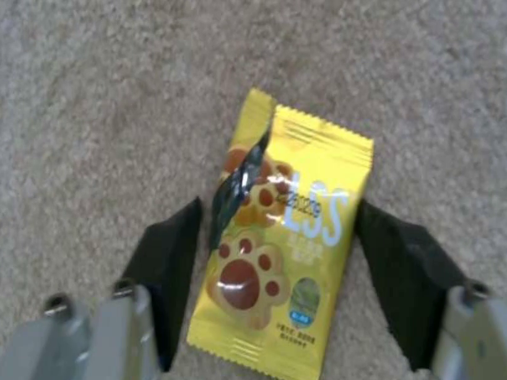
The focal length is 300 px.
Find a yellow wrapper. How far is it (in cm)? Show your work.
Position in the image: (265, 304)
Opposite edges: (227, 226), (346, 256)
Size in pixels = √((346 − 227)² + (256 − 226)²) = 123 px
Real size ≈ 4.8 cm
Distance from the camera = focal length × real size / size in pixels = 300 × 4.8 / 123 = 11.7 cm
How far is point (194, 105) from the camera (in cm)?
12.5
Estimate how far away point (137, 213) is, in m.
0.129
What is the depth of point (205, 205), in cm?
12.9
